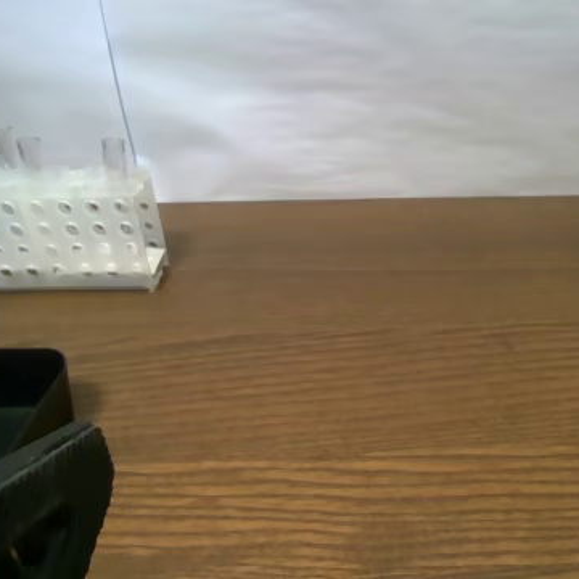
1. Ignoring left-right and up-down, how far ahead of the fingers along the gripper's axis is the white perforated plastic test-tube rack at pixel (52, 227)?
around 32.6 cm
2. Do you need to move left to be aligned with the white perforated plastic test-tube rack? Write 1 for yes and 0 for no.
1
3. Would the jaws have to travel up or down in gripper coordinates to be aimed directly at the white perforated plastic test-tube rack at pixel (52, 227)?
down
